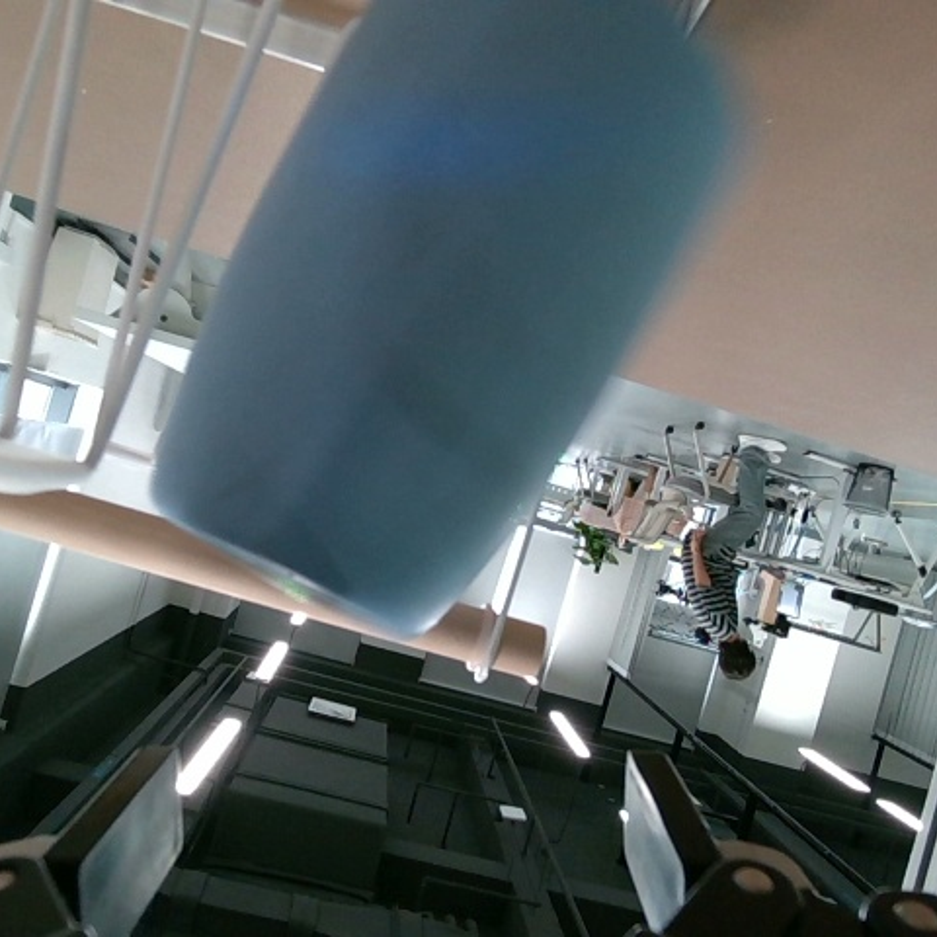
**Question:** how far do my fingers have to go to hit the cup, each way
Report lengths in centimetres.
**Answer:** Right by 1.0 centimeters, up by 9.4 centimeters, back by 4.1 centimeters

